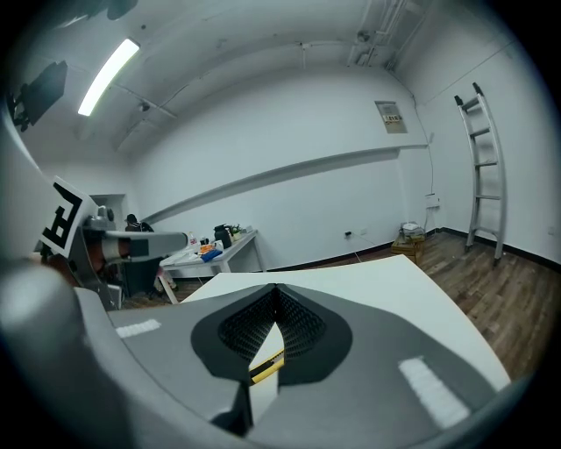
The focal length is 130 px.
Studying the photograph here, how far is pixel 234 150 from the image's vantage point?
158.1 cm

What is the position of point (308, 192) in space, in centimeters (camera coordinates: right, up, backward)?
(35.6, 36.6, -161.9)

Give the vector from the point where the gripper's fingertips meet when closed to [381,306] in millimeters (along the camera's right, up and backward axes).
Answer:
(245, -147, -128)

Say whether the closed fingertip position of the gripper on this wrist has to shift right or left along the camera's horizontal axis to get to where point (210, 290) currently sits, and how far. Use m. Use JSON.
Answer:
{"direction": "left", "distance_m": 0.287}

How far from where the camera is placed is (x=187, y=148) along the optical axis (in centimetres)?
165.9

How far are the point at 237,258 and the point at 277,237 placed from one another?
2.188 ft

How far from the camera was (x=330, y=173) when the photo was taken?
5.080 feet

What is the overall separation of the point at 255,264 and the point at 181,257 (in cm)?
98.0

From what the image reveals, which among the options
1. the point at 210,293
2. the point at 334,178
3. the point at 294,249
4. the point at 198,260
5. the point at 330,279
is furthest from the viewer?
the point at 294,249

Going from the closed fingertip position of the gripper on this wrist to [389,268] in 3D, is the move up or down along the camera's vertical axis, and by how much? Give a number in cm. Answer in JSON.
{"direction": "down", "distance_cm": 9.6}

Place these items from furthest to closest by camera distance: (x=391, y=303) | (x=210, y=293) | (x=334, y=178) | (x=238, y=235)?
(x=334, y=178), (x=238, y=235), (x=210, y=293), (x=391, y=303)

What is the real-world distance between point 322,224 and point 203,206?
1.701 m

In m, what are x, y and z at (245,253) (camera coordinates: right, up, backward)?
(-0.491, -0.457, -1.810)

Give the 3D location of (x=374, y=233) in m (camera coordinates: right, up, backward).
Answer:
(1.275, -0.164, -1.570)

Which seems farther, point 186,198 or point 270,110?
point 186,198

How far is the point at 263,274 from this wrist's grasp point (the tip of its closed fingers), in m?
0.463

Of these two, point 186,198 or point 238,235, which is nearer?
point 238,235

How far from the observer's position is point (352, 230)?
1.609 m

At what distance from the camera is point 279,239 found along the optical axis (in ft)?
5.765

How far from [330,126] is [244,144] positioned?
3.647 feet

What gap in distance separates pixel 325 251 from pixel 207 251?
1408 millimetres

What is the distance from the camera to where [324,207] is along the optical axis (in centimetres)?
161.9

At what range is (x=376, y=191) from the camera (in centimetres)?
149.0

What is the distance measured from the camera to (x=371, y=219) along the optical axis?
5.094 ft

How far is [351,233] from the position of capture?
1617mm

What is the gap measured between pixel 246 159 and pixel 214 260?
1.275 m
